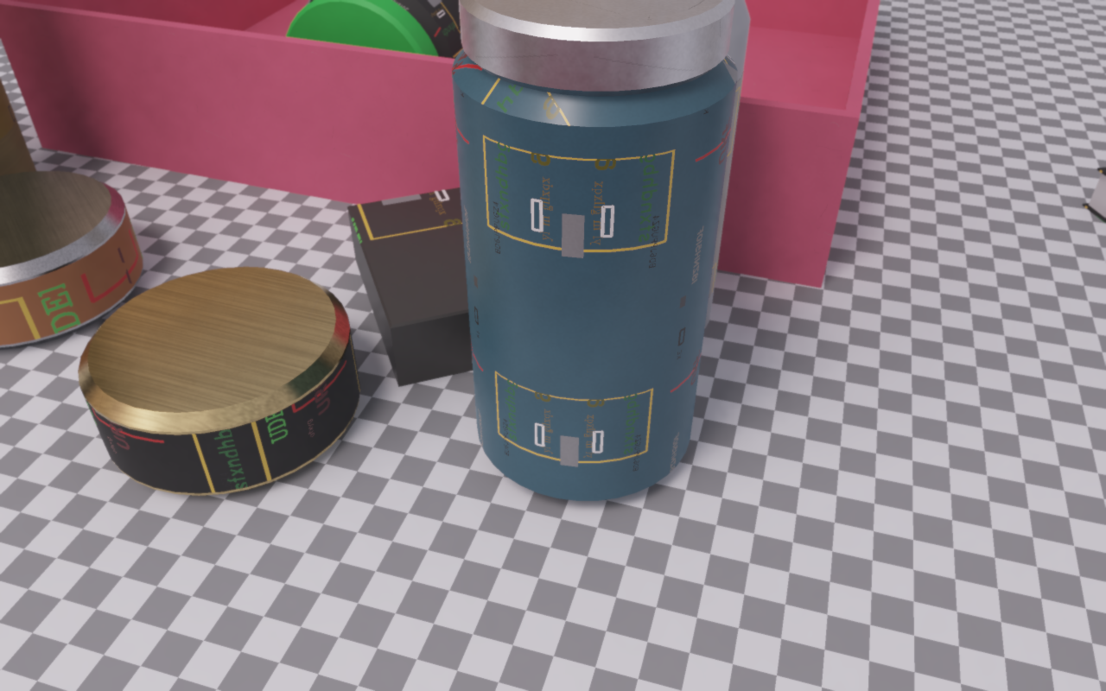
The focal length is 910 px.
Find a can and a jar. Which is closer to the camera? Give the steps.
Can: pixel (221, 380), depth ≈ 27.6 cm
Jar: pixel (590, 230), depth ≈ 21.7 cm
Comparison: 21.7 < 27.6
Closer: jar
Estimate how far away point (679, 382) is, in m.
0.26
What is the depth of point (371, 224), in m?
0.36
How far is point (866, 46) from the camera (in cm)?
38.5
